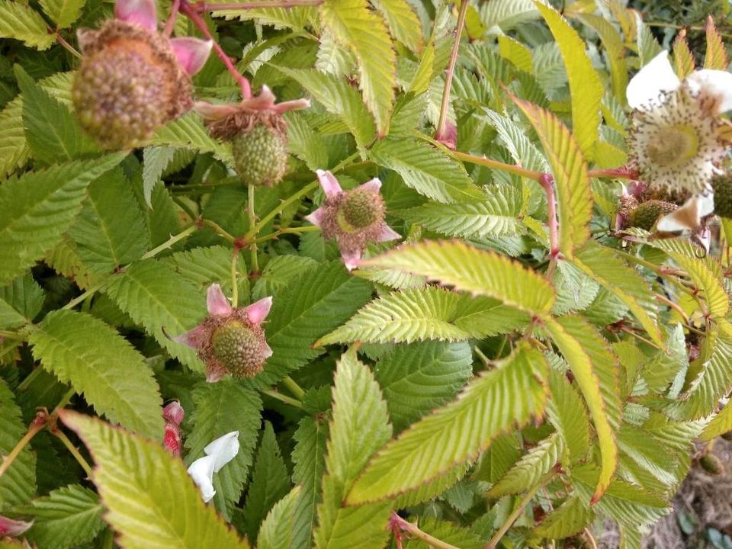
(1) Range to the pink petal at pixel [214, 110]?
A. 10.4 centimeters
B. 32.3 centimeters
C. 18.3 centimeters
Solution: C.
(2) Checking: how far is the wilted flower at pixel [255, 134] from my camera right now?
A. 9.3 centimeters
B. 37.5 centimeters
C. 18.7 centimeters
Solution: C.
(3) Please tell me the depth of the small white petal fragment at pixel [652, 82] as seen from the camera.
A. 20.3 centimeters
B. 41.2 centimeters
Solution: A.
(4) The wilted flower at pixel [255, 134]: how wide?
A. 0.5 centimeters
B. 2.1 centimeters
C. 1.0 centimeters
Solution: B.
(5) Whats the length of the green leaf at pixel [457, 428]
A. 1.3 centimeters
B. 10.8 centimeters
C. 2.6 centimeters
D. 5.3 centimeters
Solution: D.
